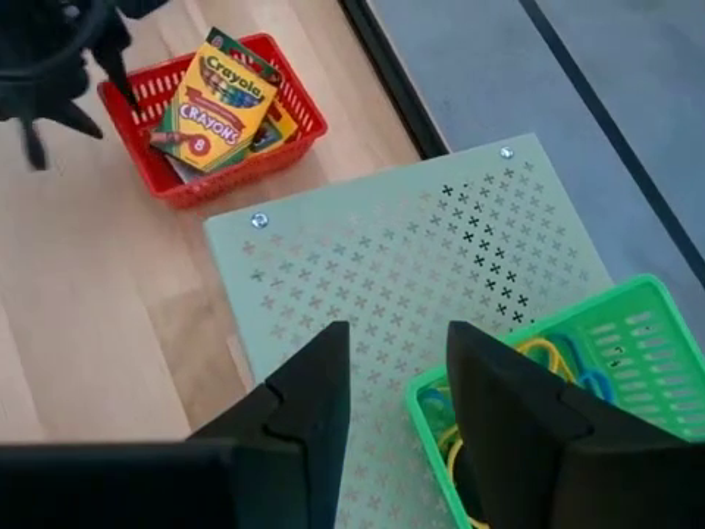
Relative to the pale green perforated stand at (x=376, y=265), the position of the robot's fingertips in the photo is lower.
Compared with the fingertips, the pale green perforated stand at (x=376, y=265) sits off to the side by 0.2 cm left.
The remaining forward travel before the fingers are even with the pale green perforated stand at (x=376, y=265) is 15.3 cm.
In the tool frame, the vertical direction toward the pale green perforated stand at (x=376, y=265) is down.
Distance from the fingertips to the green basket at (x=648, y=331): 21.0 cm.
